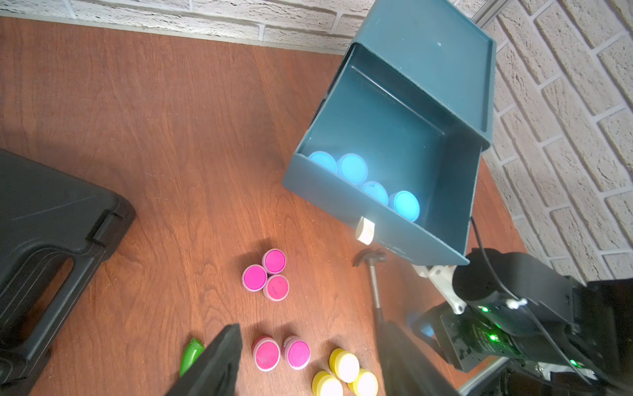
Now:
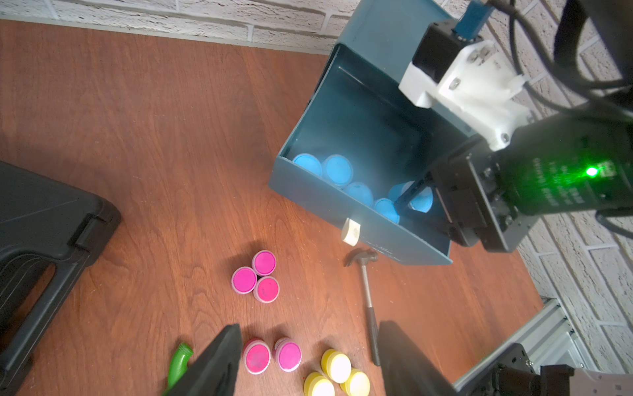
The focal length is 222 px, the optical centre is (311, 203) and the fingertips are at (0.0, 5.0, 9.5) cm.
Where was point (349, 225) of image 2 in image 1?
[364, 224]
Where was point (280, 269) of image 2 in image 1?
[290, 268]
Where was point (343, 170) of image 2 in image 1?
[358, 168]
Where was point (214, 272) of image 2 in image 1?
[225, 269]
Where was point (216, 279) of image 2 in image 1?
[227, 276]
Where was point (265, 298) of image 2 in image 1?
[275, 296]
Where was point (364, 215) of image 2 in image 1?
[379, 214]
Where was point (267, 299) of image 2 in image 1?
[276, 297]
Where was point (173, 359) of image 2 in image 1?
[185, 354]
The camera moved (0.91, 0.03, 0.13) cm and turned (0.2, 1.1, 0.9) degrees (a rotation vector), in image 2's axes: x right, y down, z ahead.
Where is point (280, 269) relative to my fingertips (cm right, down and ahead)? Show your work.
In image 1: (290, 268)
Lens distortion: small
Without the rotation = (290, 268) rotated by (-0.2, -1.1, -0.9) degrees = (287, 269)
Parallax in x = 287 - 280 = 7 px, too small to triangulate
Estimated depth ≈ 35.1 cm
Right of the camera ≈ -4.9 cm
Down from the camera ≈ 9.8 cm
Offset = (right, down, depth) - fingertips = (-4.9, 9.8, 35.1) - (0.0, 5.0, 9.5) = (-4.9, 4.8, 25.6) cm
Would closing now pinch that exact spot? no
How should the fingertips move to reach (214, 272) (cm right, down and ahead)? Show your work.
In image 1: (225, 269)
Lens distortion: small
Without the rotation = (225, 269) rotated by (-0.2, -1.1, -0.9) degrees = (221, 272)
Parallax in x = 221 - 214 = 7 px, too small to triangulate
Estimated depth ≈ 31.8 cm
Right of the camera ≈ -13.9 cm
Down from the camera ≈ 9.2 cm
Offset = (right, down, depth) - fingertips = (-13.9, 9.2, 31.8) - (0.0, 5.0, 9.5) = (-13.9, 4.2, 22.3) cm
Would closing now pinch that exact spot? no
